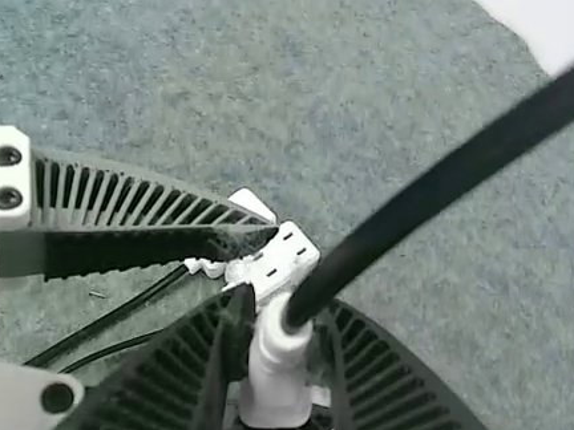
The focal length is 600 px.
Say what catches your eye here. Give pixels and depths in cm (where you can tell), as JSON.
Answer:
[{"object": "cable", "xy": [498, 145]}, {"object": "outlet sockets", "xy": [283, 258], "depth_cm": 33.2}]

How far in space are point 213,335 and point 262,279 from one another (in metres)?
0.215

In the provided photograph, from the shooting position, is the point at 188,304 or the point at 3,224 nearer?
the point at 3,224

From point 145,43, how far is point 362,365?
0.358 metres

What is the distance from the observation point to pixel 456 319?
0.354 meters

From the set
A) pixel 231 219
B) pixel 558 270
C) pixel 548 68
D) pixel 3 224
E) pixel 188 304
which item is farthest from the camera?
pixel 548 68

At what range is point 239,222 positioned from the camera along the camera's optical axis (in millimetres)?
156

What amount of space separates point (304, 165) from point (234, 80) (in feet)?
0.265

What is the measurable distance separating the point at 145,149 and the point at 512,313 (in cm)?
24.7

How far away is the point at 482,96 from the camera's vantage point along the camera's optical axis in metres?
0.448

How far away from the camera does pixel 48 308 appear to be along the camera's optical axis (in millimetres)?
319

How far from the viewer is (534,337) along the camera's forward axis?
1.172 feet

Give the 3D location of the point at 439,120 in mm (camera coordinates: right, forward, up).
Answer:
(111, 429, 69)

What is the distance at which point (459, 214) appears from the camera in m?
0.392

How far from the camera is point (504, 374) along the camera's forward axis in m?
0.342

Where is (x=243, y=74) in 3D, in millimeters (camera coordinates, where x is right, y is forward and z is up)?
(-30, 416, 98)

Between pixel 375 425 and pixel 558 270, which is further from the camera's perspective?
pixel 558 270

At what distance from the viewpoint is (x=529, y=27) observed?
1.548 feet
